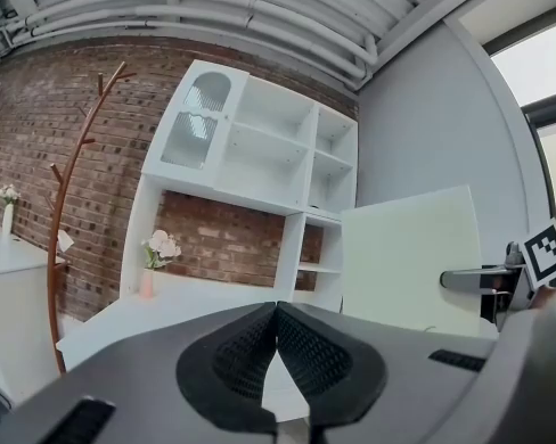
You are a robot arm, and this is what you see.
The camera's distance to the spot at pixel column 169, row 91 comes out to 855 mm.
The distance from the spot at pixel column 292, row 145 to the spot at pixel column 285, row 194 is 297 mm.
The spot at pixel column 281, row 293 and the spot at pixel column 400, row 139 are 1227 mm apart.
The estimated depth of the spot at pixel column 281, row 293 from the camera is 823 mm.
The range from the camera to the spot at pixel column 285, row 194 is 1003 mm.
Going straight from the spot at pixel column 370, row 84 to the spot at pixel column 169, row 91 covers 1688 mm.
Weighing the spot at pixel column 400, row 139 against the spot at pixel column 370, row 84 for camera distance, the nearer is the spot at pixel column 400, row 139.
